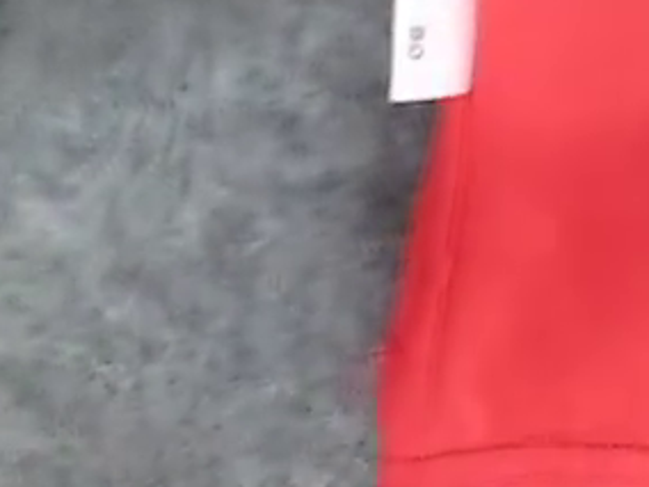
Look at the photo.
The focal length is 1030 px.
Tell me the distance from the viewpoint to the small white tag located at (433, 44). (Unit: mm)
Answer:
146 mm
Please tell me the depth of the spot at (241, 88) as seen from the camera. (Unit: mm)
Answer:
174 mm
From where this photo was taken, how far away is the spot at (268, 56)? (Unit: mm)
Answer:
173 mm
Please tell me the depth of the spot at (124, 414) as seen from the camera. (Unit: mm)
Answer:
186 mm
